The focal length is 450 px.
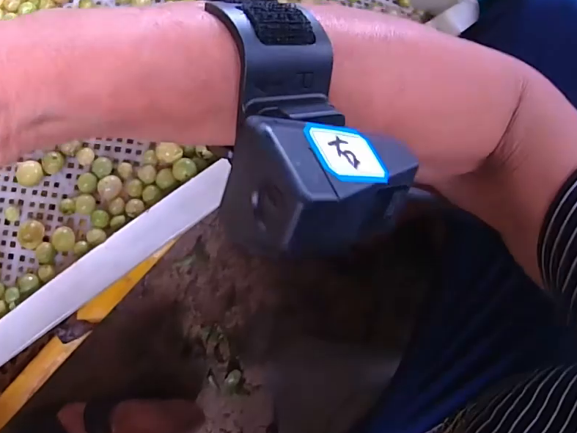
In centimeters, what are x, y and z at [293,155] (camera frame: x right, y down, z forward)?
(0.1, -1.5, 11.1)

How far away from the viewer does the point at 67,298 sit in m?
0.256

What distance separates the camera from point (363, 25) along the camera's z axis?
0.162 metres

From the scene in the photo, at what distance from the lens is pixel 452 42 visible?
0.176 meters

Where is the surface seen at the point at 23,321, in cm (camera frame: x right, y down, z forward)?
(-16.7, 6.7, 24.7)

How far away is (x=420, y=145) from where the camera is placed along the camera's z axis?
18.2 cm

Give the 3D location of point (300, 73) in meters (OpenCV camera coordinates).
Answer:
(0.005, -0.046, 0.141)

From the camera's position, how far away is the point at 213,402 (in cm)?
61.7

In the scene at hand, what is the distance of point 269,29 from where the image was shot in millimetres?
132

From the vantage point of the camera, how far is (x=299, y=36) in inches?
5.45

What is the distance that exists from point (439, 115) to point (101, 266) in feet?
0.704

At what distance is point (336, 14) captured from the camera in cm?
16.2

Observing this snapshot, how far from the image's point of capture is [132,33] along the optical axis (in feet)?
0.369
